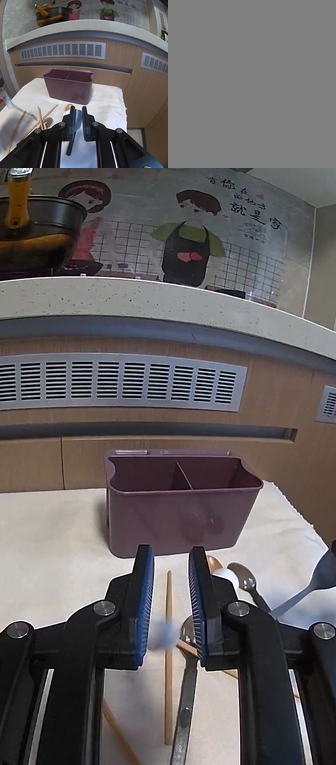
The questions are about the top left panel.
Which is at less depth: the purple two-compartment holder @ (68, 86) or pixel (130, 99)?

purple two-compartment holder @ (68, 86)

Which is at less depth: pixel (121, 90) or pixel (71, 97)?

pixel (71, 97)

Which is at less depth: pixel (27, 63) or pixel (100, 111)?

pixel (100, 111)

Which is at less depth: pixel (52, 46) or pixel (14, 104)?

pixel (14, 104)

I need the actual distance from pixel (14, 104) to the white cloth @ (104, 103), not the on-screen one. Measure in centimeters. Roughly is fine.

42

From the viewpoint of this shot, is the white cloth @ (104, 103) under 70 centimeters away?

Yes.

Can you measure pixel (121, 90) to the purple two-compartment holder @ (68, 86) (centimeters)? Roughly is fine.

28

